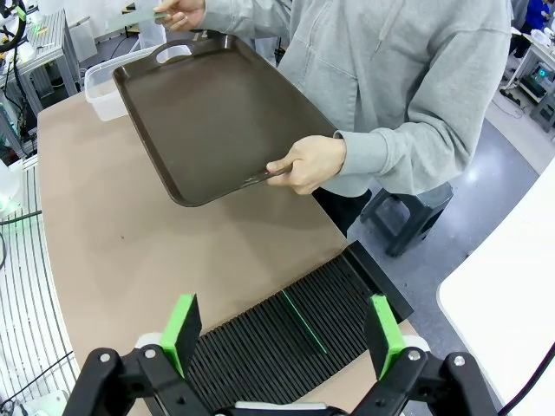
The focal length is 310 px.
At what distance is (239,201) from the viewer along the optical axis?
0.67 m

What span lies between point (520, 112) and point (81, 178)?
3.98 meters

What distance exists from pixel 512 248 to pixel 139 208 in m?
0.95

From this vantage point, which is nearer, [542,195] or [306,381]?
[306,381]

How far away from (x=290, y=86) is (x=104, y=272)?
537 millimetres

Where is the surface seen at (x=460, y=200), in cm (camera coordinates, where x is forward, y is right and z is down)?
(185.9, 124.1, -10.5)

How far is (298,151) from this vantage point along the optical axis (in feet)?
1.51

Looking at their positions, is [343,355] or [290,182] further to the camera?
[343,355]

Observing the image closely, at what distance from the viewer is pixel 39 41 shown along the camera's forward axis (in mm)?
1306

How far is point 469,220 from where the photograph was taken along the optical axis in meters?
1.78

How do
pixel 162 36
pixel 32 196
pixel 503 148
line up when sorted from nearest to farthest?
pixel 32 196 → pixel 162 36 → pixel 503 148

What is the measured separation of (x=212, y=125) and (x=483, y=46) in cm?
48.9

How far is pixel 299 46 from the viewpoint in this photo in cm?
61.9

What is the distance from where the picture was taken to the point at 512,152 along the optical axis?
7.331 feet

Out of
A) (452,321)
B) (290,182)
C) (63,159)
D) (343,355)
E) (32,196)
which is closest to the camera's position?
(290,182)

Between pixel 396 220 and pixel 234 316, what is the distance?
1.36 m

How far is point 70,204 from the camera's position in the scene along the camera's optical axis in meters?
0.62

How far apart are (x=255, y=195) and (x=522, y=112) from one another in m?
3.66

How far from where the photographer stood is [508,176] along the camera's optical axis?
2055mm

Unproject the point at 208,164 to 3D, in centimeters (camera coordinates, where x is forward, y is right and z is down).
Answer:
(48.8, -11.1, -8.4)

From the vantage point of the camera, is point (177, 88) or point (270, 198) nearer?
point (177, 88)

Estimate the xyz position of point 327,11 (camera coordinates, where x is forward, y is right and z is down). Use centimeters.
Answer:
(52.0, 10.0, -40.7)

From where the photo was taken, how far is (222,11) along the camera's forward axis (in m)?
0.59
